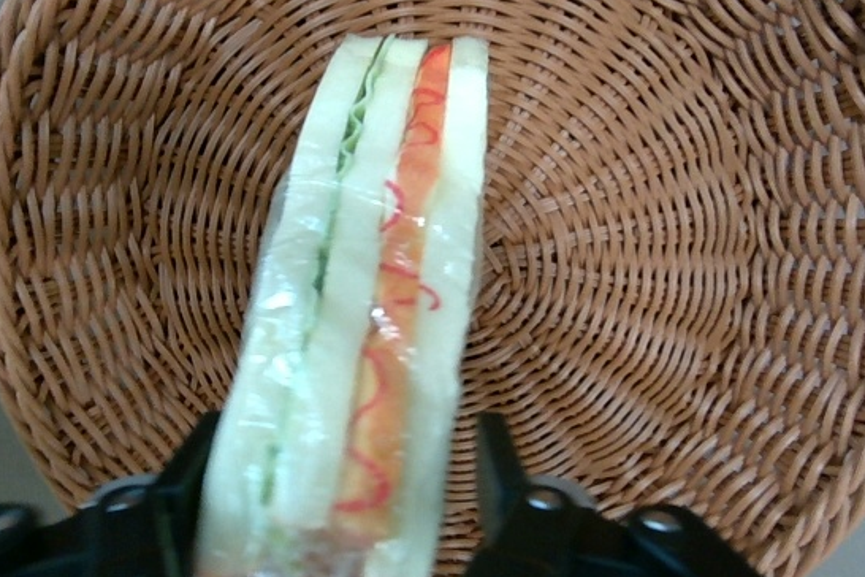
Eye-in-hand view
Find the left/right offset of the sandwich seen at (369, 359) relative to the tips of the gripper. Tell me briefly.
0.5 centimetres to the right to line up with the sandwich seen at (369, 359).
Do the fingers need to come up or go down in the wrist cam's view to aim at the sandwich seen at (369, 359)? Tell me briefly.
Shift up, then it points at the sandwich seen at (369, 359).
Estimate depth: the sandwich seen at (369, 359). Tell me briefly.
Approximately 13.1 centimetres.
